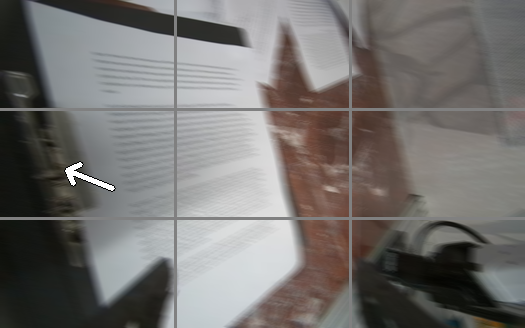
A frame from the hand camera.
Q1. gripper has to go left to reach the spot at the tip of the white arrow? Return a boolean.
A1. true

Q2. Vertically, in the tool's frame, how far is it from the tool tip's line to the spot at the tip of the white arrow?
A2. Just 2.2cm up.

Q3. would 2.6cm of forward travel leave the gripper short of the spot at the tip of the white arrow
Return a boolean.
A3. true

